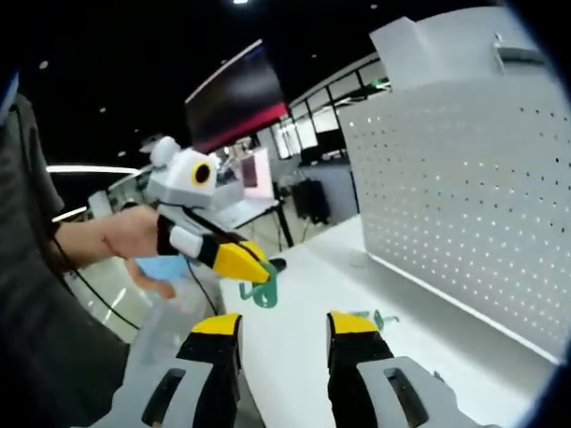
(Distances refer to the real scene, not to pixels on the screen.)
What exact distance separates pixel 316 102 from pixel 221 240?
17.322ft

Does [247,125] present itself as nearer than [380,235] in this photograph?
No

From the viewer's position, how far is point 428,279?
30.7 centimetres

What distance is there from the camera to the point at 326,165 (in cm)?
248.8

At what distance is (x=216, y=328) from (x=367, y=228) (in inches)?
17.45

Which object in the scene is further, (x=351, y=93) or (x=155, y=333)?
(x=351, y=93)

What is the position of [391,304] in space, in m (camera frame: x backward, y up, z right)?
(-0.319, -0.174, 0.208)

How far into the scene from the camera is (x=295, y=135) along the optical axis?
17.497 ft

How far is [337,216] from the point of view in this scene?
2.623m

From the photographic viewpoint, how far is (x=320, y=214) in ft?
8.928

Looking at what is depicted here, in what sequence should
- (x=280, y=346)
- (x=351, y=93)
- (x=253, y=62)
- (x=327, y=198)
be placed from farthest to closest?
(x=351, y=93) → (x=327, y=198) → (x=253, y=62) → (x=280, y=346)

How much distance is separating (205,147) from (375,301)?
92.2 cm

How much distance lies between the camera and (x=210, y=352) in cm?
6.2

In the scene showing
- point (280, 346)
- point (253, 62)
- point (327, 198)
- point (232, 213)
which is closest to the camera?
point (280, 346)

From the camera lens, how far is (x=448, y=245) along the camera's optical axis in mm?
247

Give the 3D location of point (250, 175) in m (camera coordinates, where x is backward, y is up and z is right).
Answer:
(-0.949, 0.191, -0.169)

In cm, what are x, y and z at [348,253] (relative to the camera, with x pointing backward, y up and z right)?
(-53.0, -11.1, 17.6)

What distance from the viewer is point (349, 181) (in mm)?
2259

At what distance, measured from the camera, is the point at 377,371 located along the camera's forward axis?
0.148ft

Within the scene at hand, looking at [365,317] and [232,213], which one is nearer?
[365,317]

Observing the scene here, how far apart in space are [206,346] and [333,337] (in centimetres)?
5.6

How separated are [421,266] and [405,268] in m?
0.052

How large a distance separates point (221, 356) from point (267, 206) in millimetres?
771
